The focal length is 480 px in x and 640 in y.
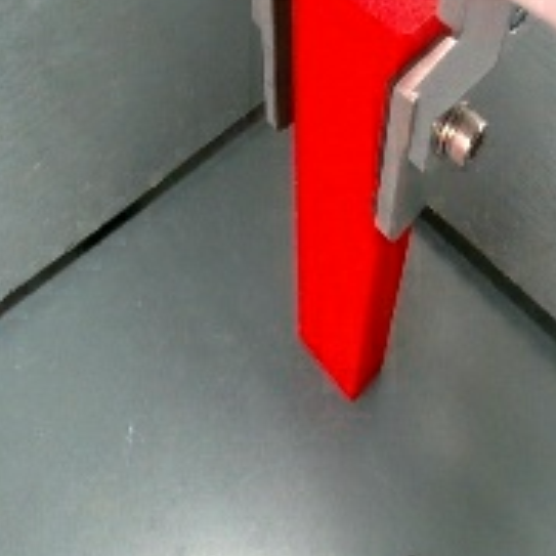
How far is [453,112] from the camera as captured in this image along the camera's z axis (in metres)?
0.113

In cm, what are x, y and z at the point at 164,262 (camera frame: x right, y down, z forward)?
(-6.3, -0.7, 27.6)

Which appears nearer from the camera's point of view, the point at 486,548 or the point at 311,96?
the point at 311,96

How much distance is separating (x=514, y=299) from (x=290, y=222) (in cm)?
12.7

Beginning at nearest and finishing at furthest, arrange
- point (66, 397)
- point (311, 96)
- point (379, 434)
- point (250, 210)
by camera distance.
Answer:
1. point (311, 96)
2. point (379, 434)
3. point (66, 397)
4. point (250, 210)

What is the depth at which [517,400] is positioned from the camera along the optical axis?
221 millimetres

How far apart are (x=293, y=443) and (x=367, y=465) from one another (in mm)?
34

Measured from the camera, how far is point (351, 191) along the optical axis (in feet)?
0.511

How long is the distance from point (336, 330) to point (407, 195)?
90 mm

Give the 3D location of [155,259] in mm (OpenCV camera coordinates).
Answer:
(-69, -8, 277)

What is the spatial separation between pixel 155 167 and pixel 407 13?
0.674 ft

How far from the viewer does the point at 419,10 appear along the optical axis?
0.377 ft

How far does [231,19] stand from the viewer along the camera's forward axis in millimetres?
304

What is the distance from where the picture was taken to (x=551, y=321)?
0.238 metres

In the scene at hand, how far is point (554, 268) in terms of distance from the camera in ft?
0.742

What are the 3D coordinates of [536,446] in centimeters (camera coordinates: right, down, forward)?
(11.7, 5.8, 21.1)

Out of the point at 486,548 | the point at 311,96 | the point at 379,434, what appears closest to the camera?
the point at 311,96

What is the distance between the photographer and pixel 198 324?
25.6 centimetres

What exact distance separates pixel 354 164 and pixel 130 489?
0.493 feet

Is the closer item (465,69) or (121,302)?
(465,69)

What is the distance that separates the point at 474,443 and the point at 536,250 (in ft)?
0.261

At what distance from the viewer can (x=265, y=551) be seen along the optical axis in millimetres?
204
